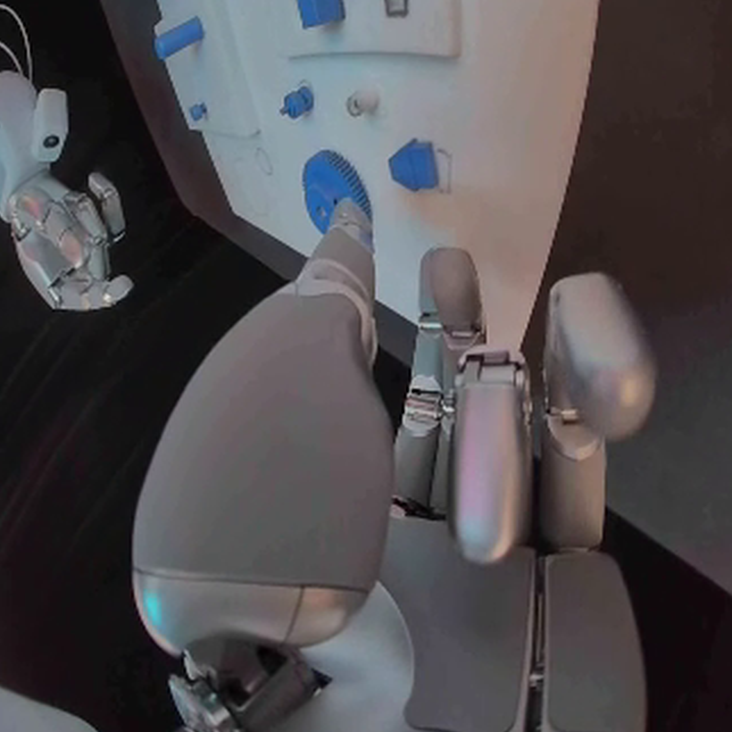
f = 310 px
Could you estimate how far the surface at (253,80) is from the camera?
18.6 cm.
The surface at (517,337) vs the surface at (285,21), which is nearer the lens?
The surface at (285,21).
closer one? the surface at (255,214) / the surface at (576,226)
The surface at (576,226).
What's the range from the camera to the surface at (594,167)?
9.9 cm.
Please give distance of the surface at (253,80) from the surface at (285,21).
6.9 cm.
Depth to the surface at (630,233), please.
10.4 cm.
